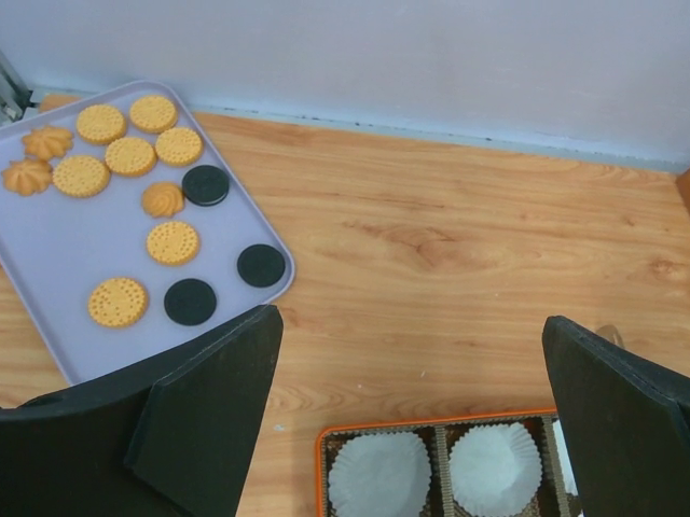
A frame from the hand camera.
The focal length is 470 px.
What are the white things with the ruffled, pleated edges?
They look like paper baking cup liners.

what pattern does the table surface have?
It has a light brown wood-grain pattern.

Set the gripper width for the cookies at [132, 155]: how wide is it? Measure in cm.
5.1

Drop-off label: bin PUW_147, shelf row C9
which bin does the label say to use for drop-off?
The label says bin PUW_147.

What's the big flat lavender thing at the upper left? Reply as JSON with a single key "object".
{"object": "tray"}

